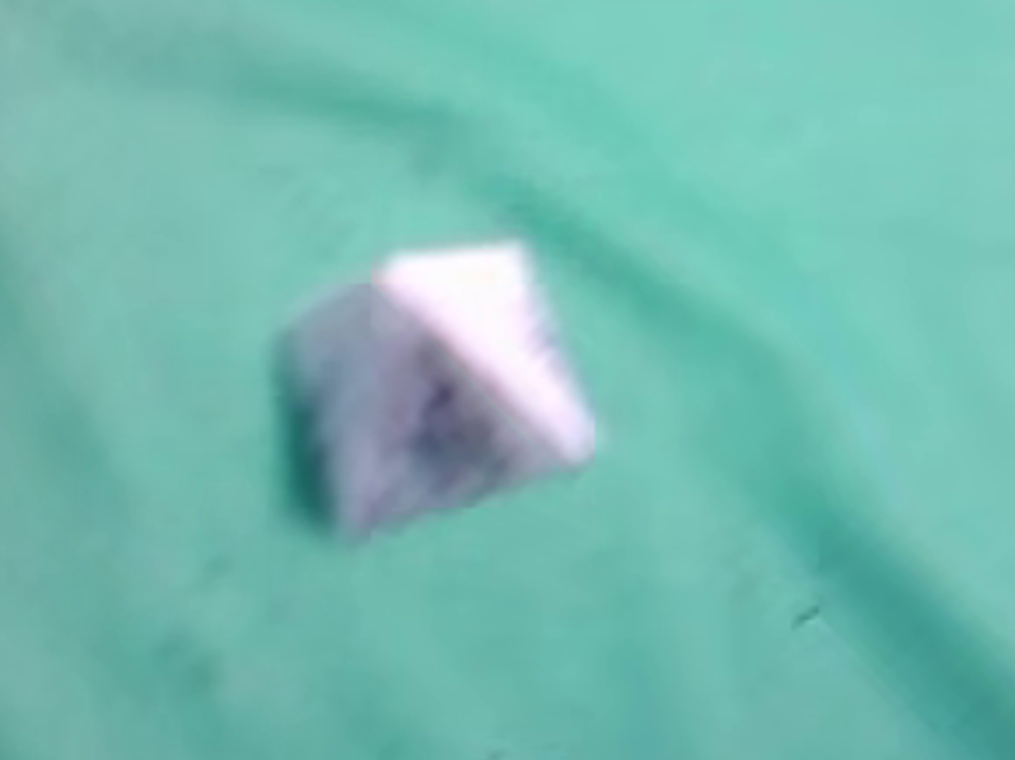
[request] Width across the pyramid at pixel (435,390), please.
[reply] 0.062 metres
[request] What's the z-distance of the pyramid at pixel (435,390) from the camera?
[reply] 0.364 metres
